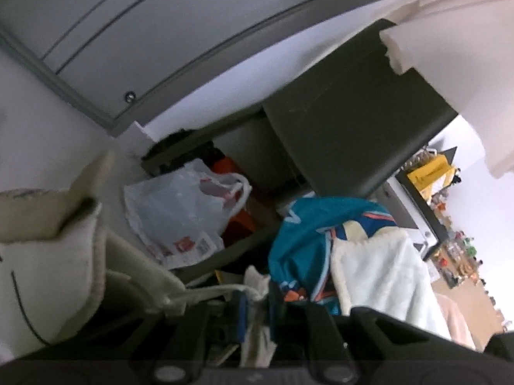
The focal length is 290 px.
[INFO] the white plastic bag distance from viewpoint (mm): 556
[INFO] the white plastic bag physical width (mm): 256
